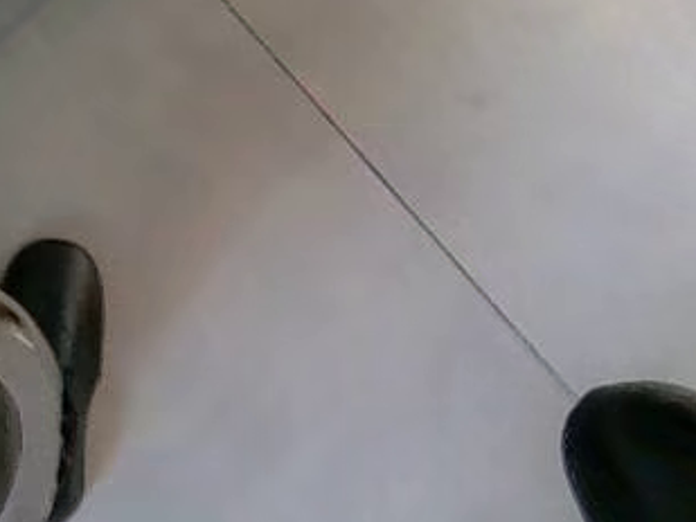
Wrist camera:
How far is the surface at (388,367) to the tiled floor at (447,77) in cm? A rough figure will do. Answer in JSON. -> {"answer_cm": 20}
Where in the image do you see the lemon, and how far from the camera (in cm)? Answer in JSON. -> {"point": null, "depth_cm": null}
